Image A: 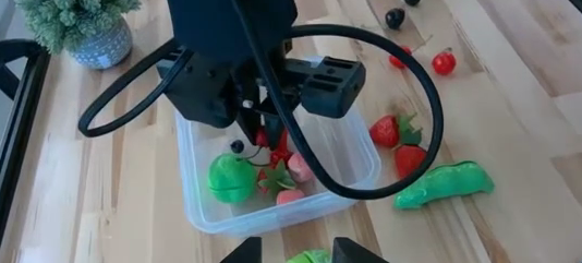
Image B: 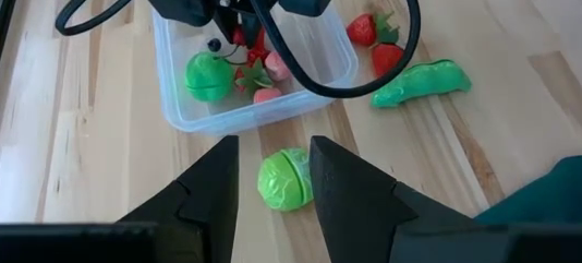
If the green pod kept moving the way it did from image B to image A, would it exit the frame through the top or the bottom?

the bottom

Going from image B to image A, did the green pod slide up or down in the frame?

down

